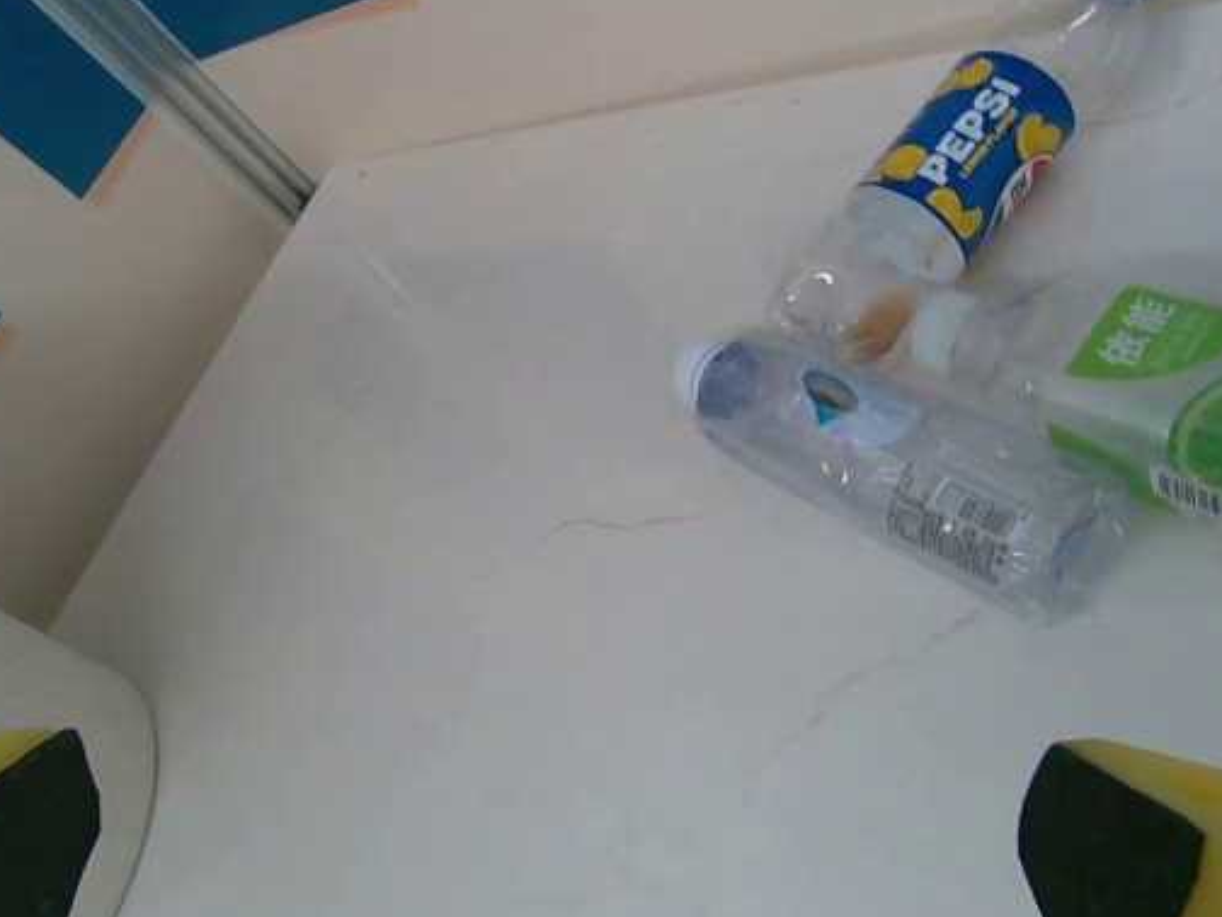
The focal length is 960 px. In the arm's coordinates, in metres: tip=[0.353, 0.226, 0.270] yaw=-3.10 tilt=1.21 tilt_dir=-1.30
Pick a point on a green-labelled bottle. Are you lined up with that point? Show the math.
Green-labelled bottle: pixel (1179, 377)
Spot straight below the gripper: below the image
Gap right in the image ≈ 0.101 m
Gap up in the image ≈ 0.161 m
Image right, in the arm's axes = (cos(yaw), sin(yaw)) = (cos(-3.10), sin(-3.10)) = (-0.999, -0.042)
Image up, in the arm's axes = (-sin(yaw), cos(yaw)) = (0.042, -0.999)
Move = gap right × image right + gap up × image up = 0.101 × (-0.999, -0.042) + 0.161 × (0.042, -0.999) = (-0.094, -0.165) m
Goal = tip + move = (0.353, 0.226) + (-0.094, -0.165) = (0.259, 0.061) m
Length of the move = √((-0.094)² + (-0.165)²) = 0.190 m
Lined up (within 0.02 m)? 0.190 ≥ 0.02, so no
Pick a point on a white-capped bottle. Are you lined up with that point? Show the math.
White-capped bottle: pixel (900, 466)
Spot straight below the gripper: below the image
Gap right in the image ≈ 0.016 m
Gap up in the image ≈ 0.165 m
Image right, in the arm's axes = (cos(yaw), sin(yaw)) = (cos(-3.10), sin(-3.10)) = (-0.999, -0.042)
Image up, in the arm's axes = (-sin(yaw), cos(yaw)) = (0.042, -0.999)
Move = gap right × image right + gap up × image up = 0.016 × (-0.999, -0.042) + 0.165 × (0.042, -0.999) = (-0.009, -0.166) m
Goal = tip + move = (0.353, 0.226) + (-0.009, -0.166) = (0.344, 0.060) m
Length of the move = √((-0.009)² + (-0.166)²) = 0.166 m
Lined up (within 0.02 m)? 0.166 ≥ 0.02, so no
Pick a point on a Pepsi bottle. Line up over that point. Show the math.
Pepsi bottle: pixel (973, 149)
Spot straight below the gripper: below the image
Gap right in the image ≈ 0.077 m
Gap up in the image ≈ 0.294 m
Image right, in the arm's axes = (cos(yaw), sin(yaw)) = (cos(-3.10), sin(-3.10)) = (-0.999, -0.042)
Image up, in the arm's axes = (-sin(yaw), cos(yaw)) = (0.042, -0.999)
Move = gap right × image right + gap up × image up = 0.077 × (-0.999, -0.042) + 0.294 × (0.042, -0.999) = (-0.065, -0.297) m
Goal = tip + move = (0.353, 0.226) + (-0.065, -0.297) = (0.288, -0.071) m
Length of the move = √((-0.065)² + (-0.297)²) = 0.304 m
Lined up to begin with (within 0.02 m)? 0.304 ≥ 0.02, so no
